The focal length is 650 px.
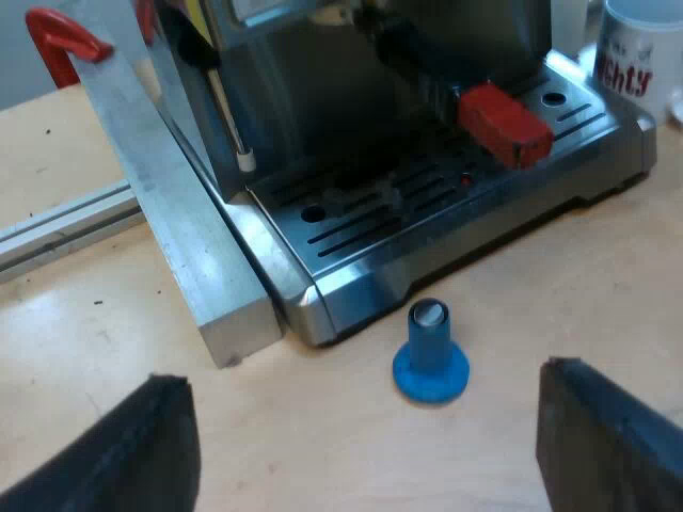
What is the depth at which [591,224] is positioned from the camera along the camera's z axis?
0.509 m

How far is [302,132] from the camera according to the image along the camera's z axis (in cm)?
49.3

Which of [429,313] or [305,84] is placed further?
[305,84]

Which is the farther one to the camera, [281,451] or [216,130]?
[216,130]

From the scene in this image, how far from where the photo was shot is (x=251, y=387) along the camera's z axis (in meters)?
0.447

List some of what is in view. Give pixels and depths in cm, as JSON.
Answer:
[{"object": "machine", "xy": [352, 256], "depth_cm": 44.1}, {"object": "tamper", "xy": [430, 357], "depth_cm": 39.8}]

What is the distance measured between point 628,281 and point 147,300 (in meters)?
0.362

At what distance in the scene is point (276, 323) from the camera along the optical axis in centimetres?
45.6

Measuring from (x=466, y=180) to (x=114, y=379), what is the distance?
29.3 cm

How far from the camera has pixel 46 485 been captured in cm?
8.1

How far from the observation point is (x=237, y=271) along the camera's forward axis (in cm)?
45.1

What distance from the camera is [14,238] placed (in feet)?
1.763

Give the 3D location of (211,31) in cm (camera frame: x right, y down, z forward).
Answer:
(-6.4, -11.1, 30.1)

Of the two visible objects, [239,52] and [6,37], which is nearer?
[239,52]

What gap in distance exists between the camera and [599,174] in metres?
0.494

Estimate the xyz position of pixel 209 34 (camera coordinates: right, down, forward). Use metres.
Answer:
(-0.065, -0.111, 0.304)

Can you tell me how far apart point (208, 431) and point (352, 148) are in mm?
241

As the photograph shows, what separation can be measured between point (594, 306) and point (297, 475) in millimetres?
236
